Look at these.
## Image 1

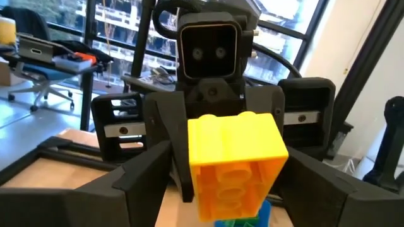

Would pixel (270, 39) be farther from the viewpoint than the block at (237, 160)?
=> Yes.
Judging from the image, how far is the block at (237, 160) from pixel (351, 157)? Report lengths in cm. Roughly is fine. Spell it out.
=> Three hundred eighty-six centimetres.
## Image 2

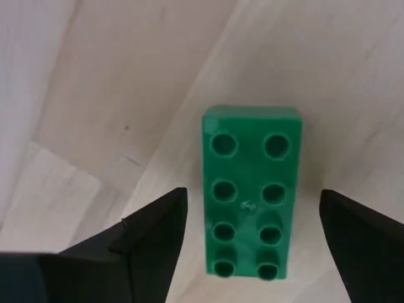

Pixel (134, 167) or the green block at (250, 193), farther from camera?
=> Pixel (134, 167).
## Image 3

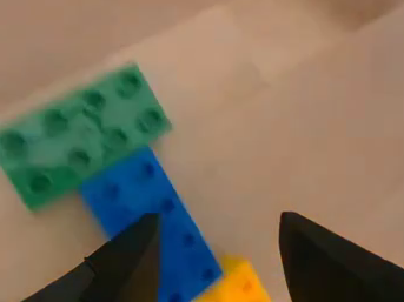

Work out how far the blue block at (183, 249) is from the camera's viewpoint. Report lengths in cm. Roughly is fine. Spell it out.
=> Fifteen centimetres.
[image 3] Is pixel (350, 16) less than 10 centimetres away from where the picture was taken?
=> No.
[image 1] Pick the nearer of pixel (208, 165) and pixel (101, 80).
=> Pixel (208, 165).
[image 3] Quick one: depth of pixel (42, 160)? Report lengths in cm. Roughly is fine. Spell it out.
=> Fourteen centimetres.
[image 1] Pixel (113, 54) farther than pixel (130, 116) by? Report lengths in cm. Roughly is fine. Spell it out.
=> Two hundred ninety-three centimetres.
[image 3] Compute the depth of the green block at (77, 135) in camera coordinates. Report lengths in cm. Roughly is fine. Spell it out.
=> Fifteen centimetres.
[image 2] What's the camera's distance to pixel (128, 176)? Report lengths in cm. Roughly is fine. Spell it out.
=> Twelve centimetres.
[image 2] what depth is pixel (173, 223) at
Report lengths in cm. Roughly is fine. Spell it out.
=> Nine centimetres.
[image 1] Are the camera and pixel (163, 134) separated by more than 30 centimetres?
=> No.
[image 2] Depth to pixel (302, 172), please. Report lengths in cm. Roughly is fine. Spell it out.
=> Eleven centimetres.
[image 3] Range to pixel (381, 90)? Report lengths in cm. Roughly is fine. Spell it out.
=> Twenty-four centimetres.
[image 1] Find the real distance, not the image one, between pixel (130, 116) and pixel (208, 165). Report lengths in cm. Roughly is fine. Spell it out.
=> Thirteen centimetres.
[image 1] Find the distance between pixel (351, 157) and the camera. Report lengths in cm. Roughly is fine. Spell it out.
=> Three hundred thirteen centimetres.
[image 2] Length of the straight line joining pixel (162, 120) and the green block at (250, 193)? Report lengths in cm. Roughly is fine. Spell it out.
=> Five centimetres.
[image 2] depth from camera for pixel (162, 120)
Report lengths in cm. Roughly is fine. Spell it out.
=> Eleven centimetres.
